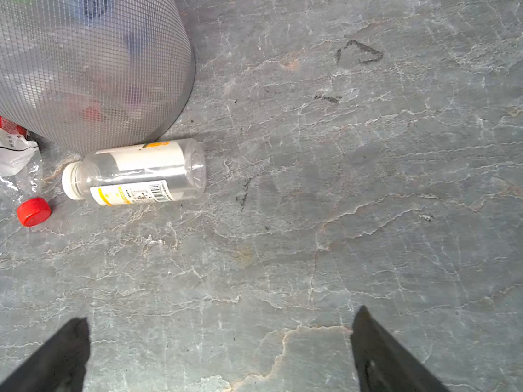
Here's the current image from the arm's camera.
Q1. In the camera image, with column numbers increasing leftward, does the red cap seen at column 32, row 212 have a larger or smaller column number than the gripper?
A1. larger

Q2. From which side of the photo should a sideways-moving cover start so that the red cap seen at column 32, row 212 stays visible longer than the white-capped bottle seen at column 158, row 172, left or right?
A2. right

